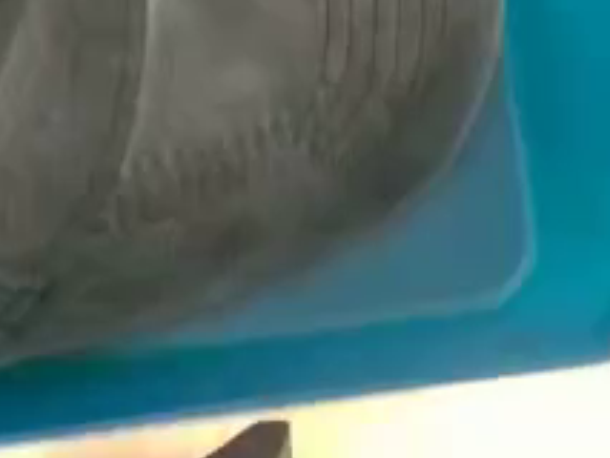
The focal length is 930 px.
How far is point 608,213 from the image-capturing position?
0.190 m

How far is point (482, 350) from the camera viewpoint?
0.591 feet

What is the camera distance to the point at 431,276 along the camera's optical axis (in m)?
0.222

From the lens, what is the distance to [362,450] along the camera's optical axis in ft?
0.740

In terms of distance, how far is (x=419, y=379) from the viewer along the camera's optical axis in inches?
6.46

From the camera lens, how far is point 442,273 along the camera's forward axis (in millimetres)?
223

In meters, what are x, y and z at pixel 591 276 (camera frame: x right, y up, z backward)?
(0.062, -0.010, -0.196)

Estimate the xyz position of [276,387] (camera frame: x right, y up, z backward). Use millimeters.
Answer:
(-5, -31, -177)

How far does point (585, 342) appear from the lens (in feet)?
0.559

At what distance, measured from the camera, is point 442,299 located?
0.729 feet

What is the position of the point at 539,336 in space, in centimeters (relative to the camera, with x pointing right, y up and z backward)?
(4.8, -2.2, -18.5)

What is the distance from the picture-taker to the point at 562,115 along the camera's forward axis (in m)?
0.208
